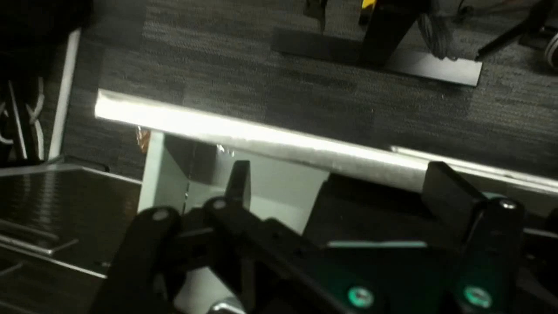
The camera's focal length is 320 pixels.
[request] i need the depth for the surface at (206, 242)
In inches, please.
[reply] 4.5 in
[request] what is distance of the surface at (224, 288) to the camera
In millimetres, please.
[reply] 280 mm
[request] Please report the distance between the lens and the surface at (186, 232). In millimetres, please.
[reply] 109 mm
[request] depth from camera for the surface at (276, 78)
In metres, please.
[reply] 1.148 m
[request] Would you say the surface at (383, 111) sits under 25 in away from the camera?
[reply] no
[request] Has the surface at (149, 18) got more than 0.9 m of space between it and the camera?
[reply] yes
